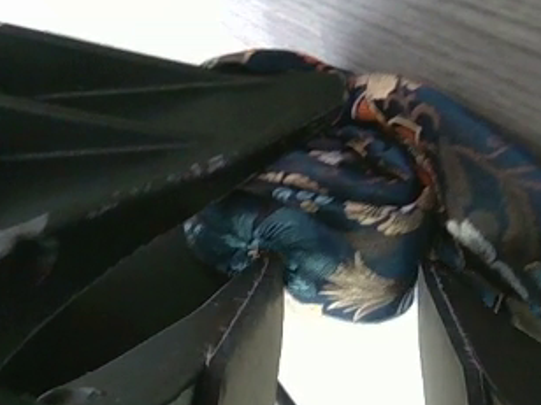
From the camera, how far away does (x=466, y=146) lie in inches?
4.82

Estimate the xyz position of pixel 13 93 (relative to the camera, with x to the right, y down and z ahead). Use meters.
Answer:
(-0.053, -0.023, 0.149)

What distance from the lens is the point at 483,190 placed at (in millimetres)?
119

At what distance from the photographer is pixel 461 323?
10.0cm

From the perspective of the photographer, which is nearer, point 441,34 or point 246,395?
point 246,395

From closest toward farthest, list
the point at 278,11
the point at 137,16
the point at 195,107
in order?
1. the point at 195,107
2. the point at 278,11
3. the point at 137,16

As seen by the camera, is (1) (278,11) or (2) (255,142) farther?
(1) (278,11)

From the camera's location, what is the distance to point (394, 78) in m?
0.139

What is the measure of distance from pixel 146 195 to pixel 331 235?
0.035 metres

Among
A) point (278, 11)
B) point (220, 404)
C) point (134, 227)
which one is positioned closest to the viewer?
point (220, 404)

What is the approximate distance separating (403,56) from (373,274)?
0.045 m

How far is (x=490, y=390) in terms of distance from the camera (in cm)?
7.5

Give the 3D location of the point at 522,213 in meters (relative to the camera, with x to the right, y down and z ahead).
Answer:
(0.042, 0.002, 0.111)

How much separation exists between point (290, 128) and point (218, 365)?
5.6cm

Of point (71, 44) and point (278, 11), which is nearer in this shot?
point (71, 44)

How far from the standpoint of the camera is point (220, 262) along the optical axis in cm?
14.9

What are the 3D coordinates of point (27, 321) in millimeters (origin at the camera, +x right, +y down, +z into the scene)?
(-36, 18, 108)

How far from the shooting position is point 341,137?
0.137 meters

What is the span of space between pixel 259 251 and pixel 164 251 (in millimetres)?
21

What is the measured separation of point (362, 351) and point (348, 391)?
44 millimetres

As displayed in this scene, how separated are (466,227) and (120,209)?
0.199 feet

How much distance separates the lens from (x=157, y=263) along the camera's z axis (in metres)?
0.146

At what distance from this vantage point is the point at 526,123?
0.112 metres
